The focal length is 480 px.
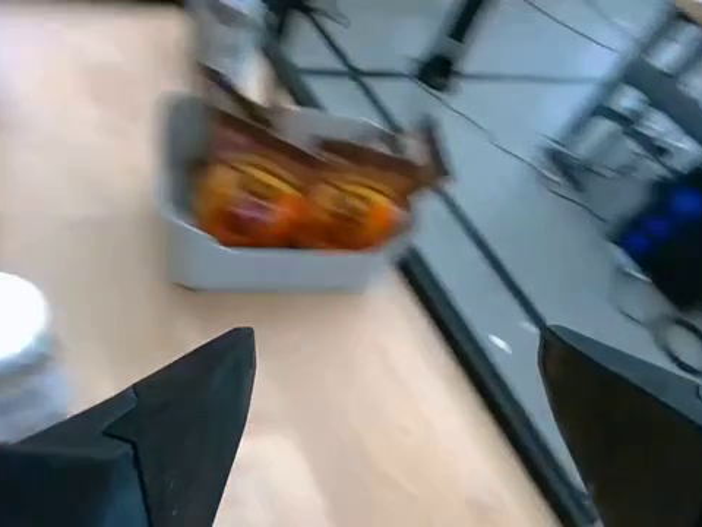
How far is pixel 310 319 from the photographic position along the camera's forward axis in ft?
1.244

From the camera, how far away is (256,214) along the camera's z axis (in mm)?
342

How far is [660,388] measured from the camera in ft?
0.242

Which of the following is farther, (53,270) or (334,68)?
(334,68)

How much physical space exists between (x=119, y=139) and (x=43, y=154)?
0.202ft

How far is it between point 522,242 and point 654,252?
63.2 centimetres

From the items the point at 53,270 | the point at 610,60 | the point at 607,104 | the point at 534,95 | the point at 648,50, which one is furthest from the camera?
the point at 610,60

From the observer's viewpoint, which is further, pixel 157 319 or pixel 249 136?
pixel 157 319

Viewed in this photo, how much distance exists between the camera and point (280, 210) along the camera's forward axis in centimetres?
34.2

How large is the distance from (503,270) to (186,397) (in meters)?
1.837

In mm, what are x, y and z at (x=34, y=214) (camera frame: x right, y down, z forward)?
(-234, -36, 347)

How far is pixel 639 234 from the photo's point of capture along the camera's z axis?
6.867 ft

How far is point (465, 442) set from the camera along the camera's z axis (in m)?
0.363

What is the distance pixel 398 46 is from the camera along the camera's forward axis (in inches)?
103.33

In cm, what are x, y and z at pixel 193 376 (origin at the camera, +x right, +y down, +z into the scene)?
(-2.6, 1.9, 7.8)

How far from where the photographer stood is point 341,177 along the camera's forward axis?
1.124 feet

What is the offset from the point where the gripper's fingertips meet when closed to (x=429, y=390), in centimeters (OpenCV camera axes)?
(5.2, 8.3, 27.1)

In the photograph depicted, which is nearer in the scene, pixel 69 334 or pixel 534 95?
pixel 69 334

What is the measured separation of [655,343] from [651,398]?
2.157 m

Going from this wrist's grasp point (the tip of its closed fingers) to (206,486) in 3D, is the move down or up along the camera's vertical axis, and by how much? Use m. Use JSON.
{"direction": "down", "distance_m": 0.019}

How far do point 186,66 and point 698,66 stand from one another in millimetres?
2579

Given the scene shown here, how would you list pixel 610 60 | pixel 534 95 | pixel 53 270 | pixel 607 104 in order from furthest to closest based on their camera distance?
pixel 610 60 → pixel 534 95 → pixel 607 104 → pixel 53 270

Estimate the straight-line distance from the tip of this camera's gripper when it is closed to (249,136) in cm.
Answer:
23.6

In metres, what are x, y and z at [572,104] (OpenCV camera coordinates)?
(1.389, -0.995, 2.950)

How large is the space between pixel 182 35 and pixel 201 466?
57.3cm

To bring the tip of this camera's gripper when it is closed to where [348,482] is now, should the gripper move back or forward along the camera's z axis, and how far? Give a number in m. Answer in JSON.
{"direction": "forward", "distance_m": 0.206}

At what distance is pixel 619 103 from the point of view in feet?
7.858
